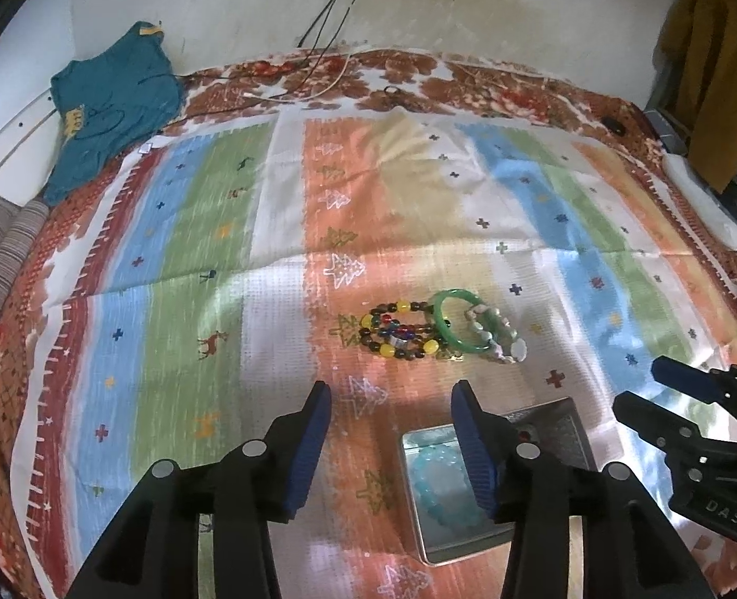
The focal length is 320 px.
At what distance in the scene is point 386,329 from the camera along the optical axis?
30.6 centimetres

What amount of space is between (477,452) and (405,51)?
1001 millimetres

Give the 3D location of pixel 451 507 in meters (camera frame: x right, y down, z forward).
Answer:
(0.063, 0.163, 0.207)

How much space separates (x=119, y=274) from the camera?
327mm

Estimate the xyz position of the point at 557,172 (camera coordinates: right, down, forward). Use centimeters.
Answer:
(37.0, -25.9, 52.2)

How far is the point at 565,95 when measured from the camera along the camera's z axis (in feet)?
2.438

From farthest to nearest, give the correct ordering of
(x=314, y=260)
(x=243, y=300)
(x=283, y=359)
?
(x=314, y=260), (x=243, y=300), (x=283, y=359)

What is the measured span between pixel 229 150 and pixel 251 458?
55.5cm

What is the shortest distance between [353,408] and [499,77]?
38.04 inches

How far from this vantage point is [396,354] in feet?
0.948

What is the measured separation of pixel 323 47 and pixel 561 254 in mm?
864

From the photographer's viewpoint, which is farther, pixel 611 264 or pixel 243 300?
pixel 611 264

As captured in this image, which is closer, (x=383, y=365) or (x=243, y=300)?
(x=383, y=365)

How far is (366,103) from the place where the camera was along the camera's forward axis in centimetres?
61.8

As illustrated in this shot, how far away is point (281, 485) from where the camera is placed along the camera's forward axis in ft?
0.218

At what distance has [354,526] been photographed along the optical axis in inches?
7.71

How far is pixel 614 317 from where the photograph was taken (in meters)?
0.324

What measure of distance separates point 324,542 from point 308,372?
0.144 m

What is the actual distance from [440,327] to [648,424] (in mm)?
204

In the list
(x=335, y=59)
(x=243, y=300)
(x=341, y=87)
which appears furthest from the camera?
(x=335, y=59)

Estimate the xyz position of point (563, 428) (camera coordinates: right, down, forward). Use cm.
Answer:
(15.1, 10.1, 20.1)

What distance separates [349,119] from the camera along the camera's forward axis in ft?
1.844

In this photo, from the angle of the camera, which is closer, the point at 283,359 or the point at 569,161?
the point at 283,359
